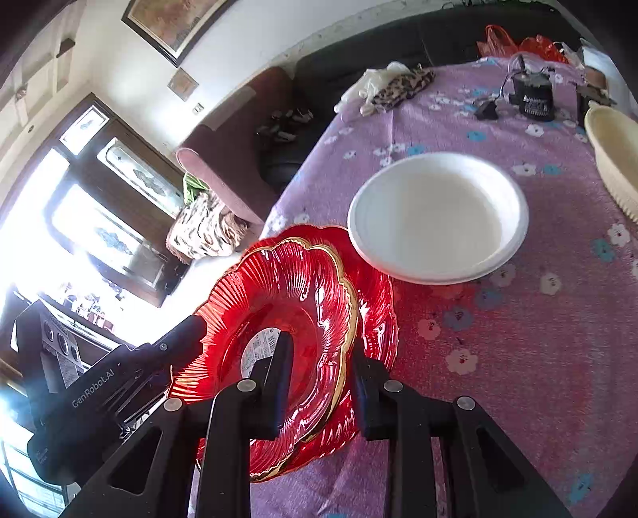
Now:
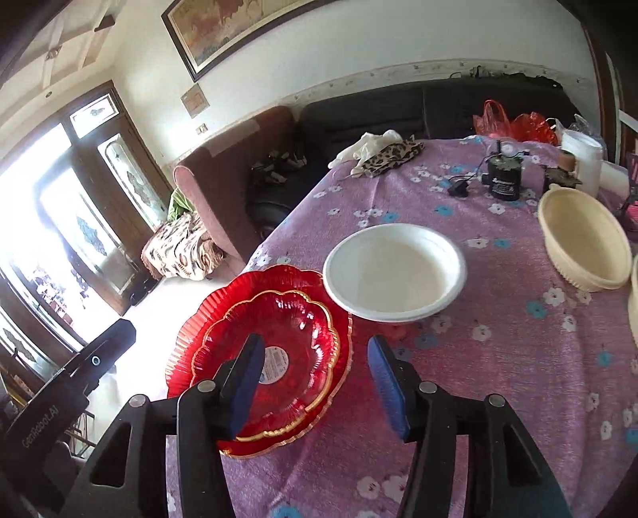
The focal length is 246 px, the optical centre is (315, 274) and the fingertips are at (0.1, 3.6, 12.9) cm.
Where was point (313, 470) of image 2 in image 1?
[362, 472]
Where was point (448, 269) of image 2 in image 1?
[502, 203]
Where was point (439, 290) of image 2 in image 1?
[495, 231]
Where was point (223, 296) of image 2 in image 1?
[238, 270]
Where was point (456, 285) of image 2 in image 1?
[520, 223]
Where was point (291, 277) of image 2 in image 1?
[311, 238]
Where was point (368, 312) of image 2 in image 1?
[413, 273]
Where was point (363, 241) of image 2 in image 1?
[391, 179]
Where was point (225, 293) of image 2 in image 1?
[240, 267]
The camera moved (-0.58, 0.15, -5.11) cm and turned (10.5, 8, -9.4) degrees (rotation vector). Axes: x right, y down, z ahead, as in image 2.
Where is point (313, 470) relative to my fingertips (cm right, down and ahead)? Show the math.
In image 1: (362, 472)
Lens distortion: too large to triangulate
Estimated depth ≈ 15.1 cm
Right of the camera ≈ -0.1 cm
Down from the camera ≈ 15.7 cm
From the fingertips = (right, down, depth) - fingertips = (-0.1, 15.7, 15.1) - (0.1, 3.6, 12.9) = (-0.2, 12.1, 2.2) cm
Would the fingertips close on that exact spot? no
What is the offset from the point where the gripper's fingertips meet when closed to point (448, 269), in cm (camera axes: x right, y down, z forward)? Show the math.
In image 1: (502, 203)
Lens distortion: too large to triangulate
Estimated depth ≈ 20.8 cm
Right of the camera ≈ 12.6 cm
Down from the camera ≈ -0.6 cm
From the fingertips = (right, down, depth) - fingertips = (12.6, -0.6, 20.8) - (0.1, 3.6, 12.9) = (12.5, -4.2, 7.9) cm
Would the fingertips close on that exact spot? no
